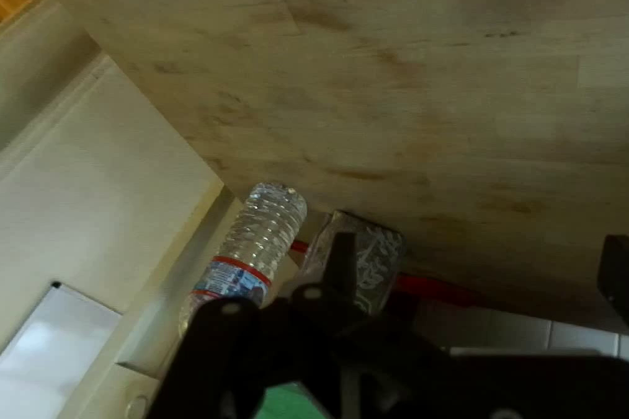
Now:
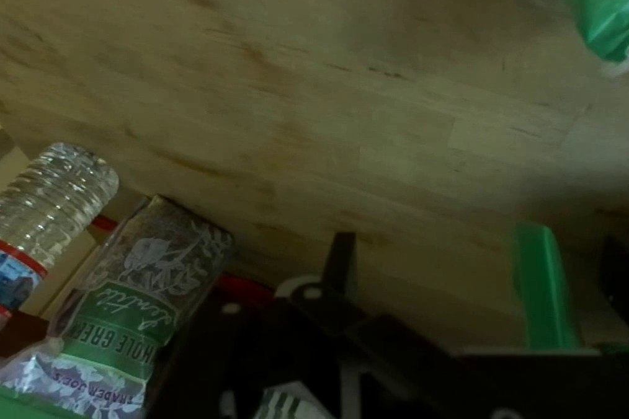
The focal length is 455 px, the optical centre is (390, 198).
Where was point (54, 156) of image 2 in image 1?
[261, 192]
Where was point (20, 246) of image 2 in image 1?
[250, 263]
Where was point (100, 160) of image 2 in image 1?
[291, 190]
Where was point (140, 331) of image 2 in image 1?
hidden
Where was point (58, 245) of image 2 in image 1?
[274, 260]
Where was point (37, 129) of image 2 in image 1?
[245, 176]
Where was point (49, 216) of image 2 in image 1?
[265, 237]
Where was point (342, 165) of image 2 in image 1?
[483, 137]
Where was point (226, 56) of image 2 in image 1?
[366, 67]
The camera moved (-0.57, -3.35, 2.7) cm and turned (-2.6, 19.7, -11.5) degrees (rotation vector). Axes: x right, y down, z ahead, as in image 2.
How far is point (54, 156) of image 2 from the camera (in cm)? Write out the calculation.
Match in image 1: (261, 192)
Lens distortion: small
With the camera's turn undone = (261, 192) rotated by (2.6, -19.7, 11.5) degrees = (73, 120)
Disparity in y = 120 - 156 = -36 px
Pixels from centre = 120 - 198 = -78 px
Depth = (focal length * move down - pixels from centre * move ahead) / disparity = (455 * (-3.35) - (-78) * 2.7) / (-36) = (-1524.25 - (-210.6)) / (-36) = -1313.65 / (-36) = 36.5 cm
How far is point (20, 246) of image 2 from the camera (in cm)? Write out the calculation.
Match in image 1: (250, 263)
Lens distortion: small
With the camera's turn undone = (250, 263) rotated by (2.6, -19.7, 11.5) degrees = (41, 200)
Disparity in y = 200 - 246 = -46 px
Pixels from centre = 200 - 198 = 2 px
Depth = (focal length * move down - pixels from centre * move ahead) / disparity = (455 * (-3.35) - 2 * 2.7) / (-46) = (-1524.25 - 5.4) / (-46) = -1529.65 / (-46) = 33.3 cm
